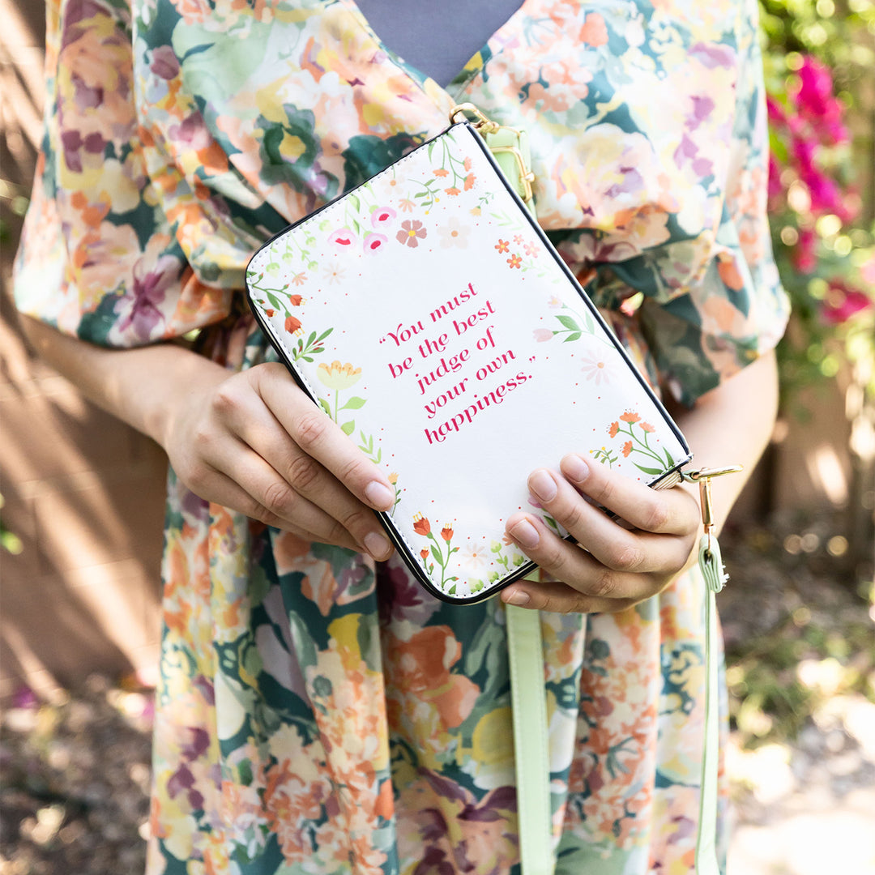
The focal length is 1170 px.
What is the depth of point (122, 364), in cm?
69.4
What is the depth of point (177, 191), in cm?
65.6
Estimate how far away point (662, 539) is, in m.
0.590
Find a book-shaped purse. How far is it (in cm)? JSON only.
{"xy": [456, 357], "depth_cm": 56.8}
